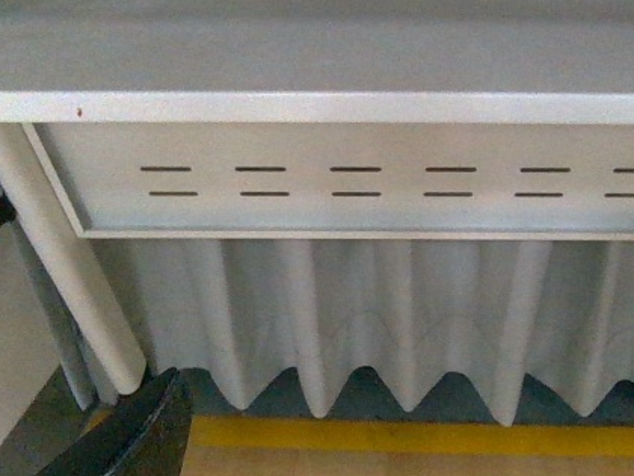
1. Give me the range from the camera to pixel <273, 295>. Round it. Use a full sentence.
In this image, the depth of pixel <273, 295> is roughly 0.76 m.
2. Give me the range from the camera to pixel <476, 210>. Round it. Use a full sentence.
In this image, the depth of pixel <476, 210> is roughly 0.56 m.
3. Give me the range from the camera to pixel <474, 461>. Round it. Use a full sentence.
In this image, the depth of pixel <474, 461> is roughly 0.74 m.
4. Give me the range from the camera to pixel <53, 49>. Round it. Use a full sentence.
In this image, the depth of pixel <53, 49> is roughly 0.45 m.
5. Give me the range from the camera to pixel <346, 204>. Round it. Use a full sentence.
In this image, the depth of pixel <346, 204> is roughly 0.57 m.
